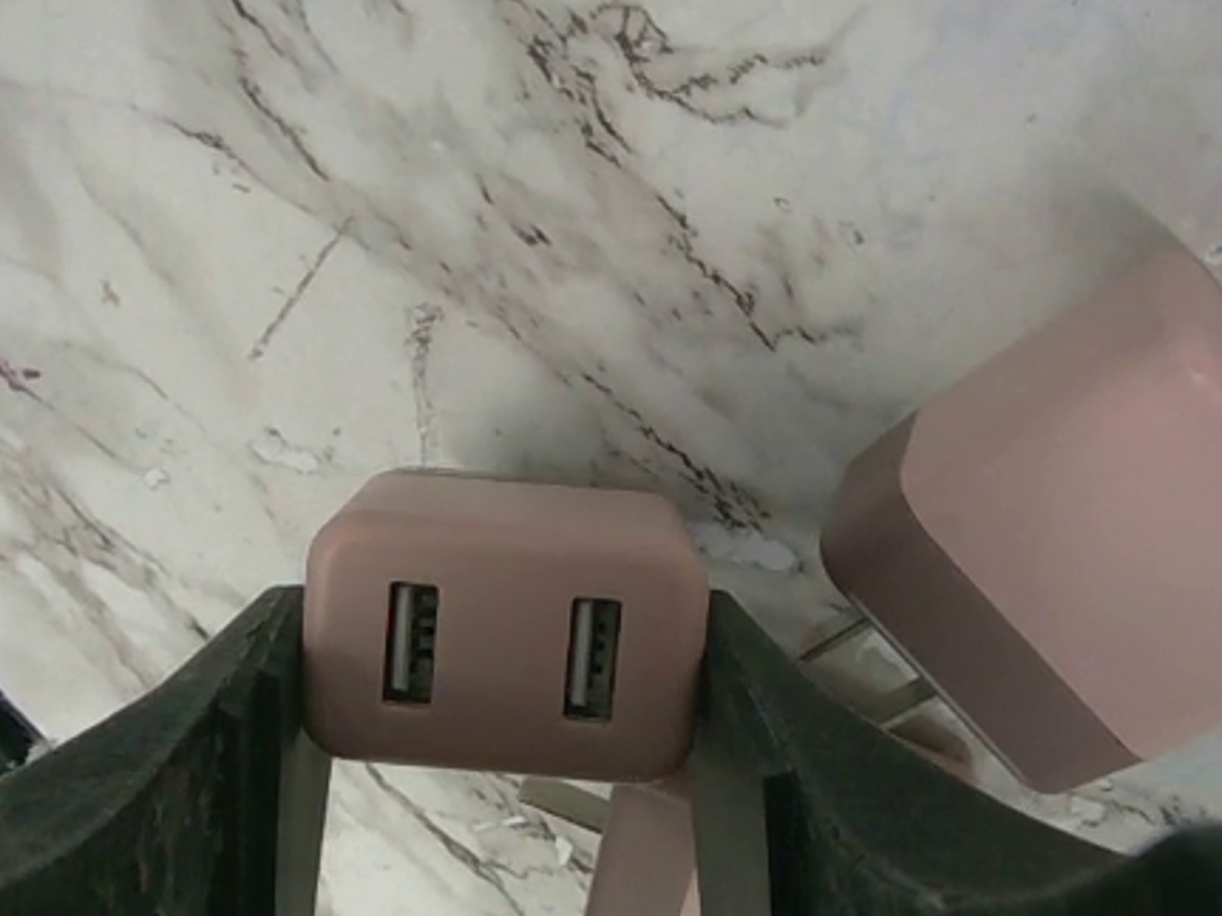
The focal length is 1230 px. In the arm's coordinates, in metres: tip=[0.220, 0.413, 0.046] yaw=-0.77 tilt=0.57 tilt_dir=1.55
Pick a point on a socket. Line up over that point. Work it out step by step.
Socket: at (506, 599)
Where the gripper would land: (508, 614)
Error right in the picture ≈ 0.009 m
Error up in the picture ≈ 0.015 m
Picture right, in the arm's axes = (cos(yaw), sin(yaw)) = (cos(-0.77), sin(-0.77)) = (0.718, -0.696)
Picture up, in the arm's axes = (-sin(yaw), cos(yaw)) = (0.696, 0.718)
Move = error right * picture right + error up * picture up = 0.009 * (0.718, -0.696) + 0.015 * (0.696, 0.718) = (0.017, 0.005) m
Goal = tip + move = (0.220, 0.413) + (0.017, 0.005) = (0.237, 0.418) m
Distance to move = sqrt(0.017^2 + 0.005^2) = 0.018 m
Lined up before moving (within 0.02 m)? 0.018 < 0.02, so yes
